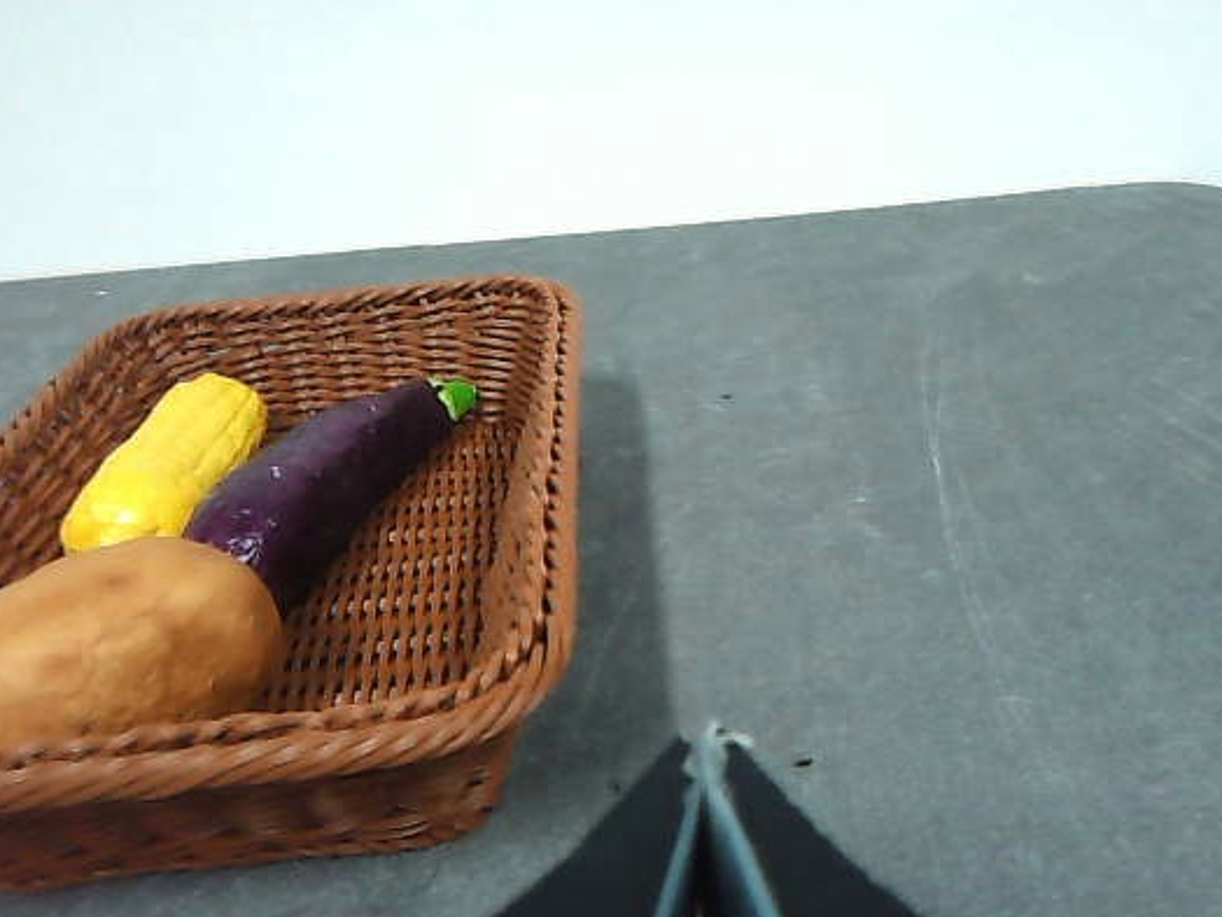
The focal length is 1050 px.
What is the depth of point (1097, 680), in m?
0.314
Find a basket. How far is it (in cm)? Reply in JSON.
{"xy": [430, 640], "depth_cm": 32.9}
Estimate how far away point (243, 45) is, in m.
0.629
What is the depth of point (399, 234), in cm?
70.2
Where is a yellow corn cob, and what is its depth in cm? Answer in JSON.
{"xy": [201, 430], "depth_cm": 37.2}
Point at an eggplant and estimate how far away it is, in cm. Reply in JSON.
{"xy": [285, 512], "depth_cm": 32.3}
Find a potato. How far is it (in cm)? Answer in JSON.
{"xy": [124, 635], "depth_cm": 25.3}
